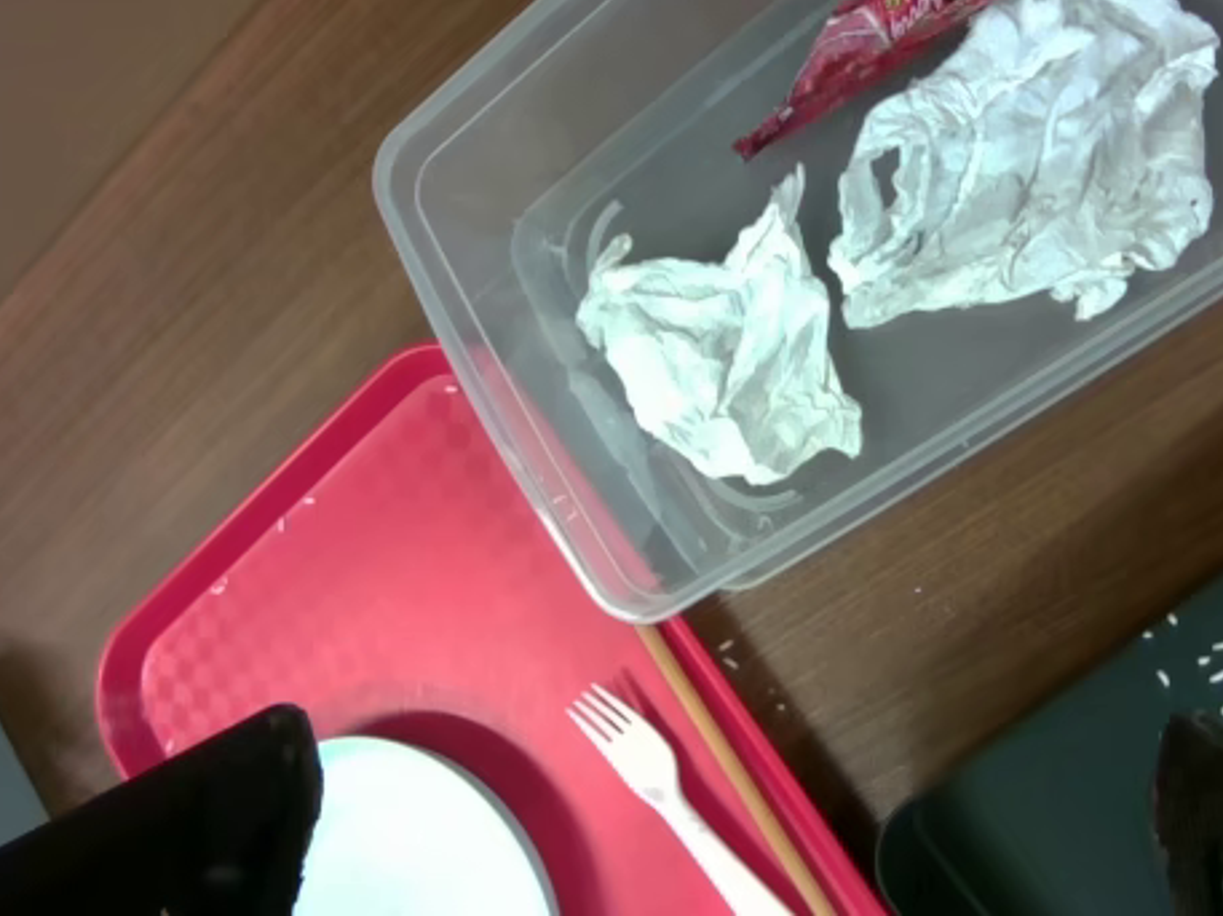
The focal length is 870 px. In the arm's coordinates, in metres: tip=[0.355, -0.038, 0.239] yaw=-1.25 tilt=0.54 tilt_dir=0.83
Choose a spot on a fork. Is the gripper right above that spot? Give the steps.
Fork: pixel (624, 737)
Where the gripper would land: (918, 549)
Gap right in the image: about -0.121 m
Gap up in the image: about -0.082 m
Image right, in the arm's axes = (cos(yaw), sin(yaw)) = (cos(-1.25), sin(-1.25)) = (0.315, -0.949)
Image up, in the arm's axes = (-sin(yaw), cos(yaw)) = (0.949, 0.315)
Move = gap right * image right + gap up * image up = -0.121 * (0.315, -0.949) + (-0.082) * (0.949, 0.315) = (-0.116, 0.089) m
New position = tip + move = (0.355, -0.038) + (-0.116, 0.089) = (0.239, 0.051) m
Distance to move = sqrt((-0.116)^2 + 0.089^2) = 0.146 m
Lined up (within 0.02 m)? 0.146 >= 0.02, so no
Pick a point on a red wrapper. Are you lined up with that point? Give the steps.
Red wrapper: pixel (887, 22)
Where the gripper would land: (918, 549)
Gap right in the image: about -0.008 m
Gap up in the image: about 0.194 m
Image right, in the arm's axes = (cos(yaw), sin(yaw)) = (cos(-1.25), sin(-1.25)) = (0.315, -0.949)
Image up, in the arm's axes = (-sin(yaw), cos(yaw)) = (0.949, 0.315)
Move = gap right * image right + gap up * image up = -0.008 * (0.315, -0.949) + 0.194 * (0.949, 0.315) = (0.182, 0.069) m
New position = tip + move = (0.355, -0.038) + (0.182, 0.069) = (0.537, 0.031) m
Distance to move = sqrt(0.182^2 + 0.069^2) = 0.195 m
Lined up (within 0.02 m)? 0.195 >= 0.02, so no
